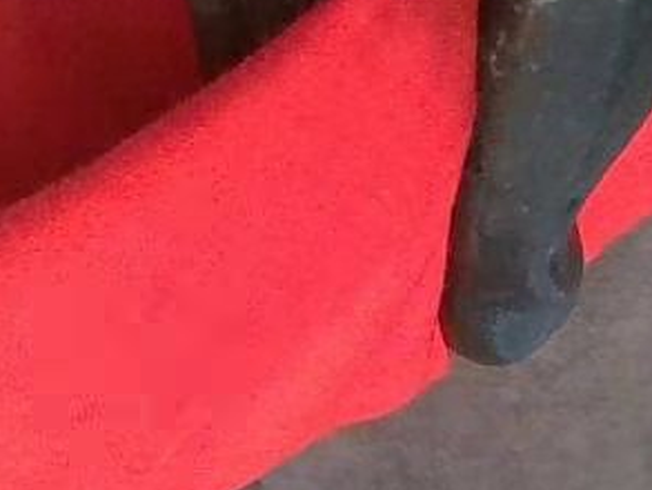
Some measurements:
The camera is separated from pixel (203, 16) by 2.5 inches.
The picture puts pixel (519, 395) at a depth of 11.8 inches.
Pixel (526, 188) lies at roughly 2.4 inches from the camera.
The straight-line distance between pixel (203, 16) and pixel (519, 395) is 10.1 inches.
Pixel (394, 479) and pixel (504, 237) sit about 11.5 inches from each other.
In camera coordinates, pixel (154, 228) has a depth of 2.2 inches.
Comparing pixel (394, 479) with pixel (328, 357), the nearer to the camera is pixel (328, 357).
The depth at pixel (504, 237) is 2.6 inches.
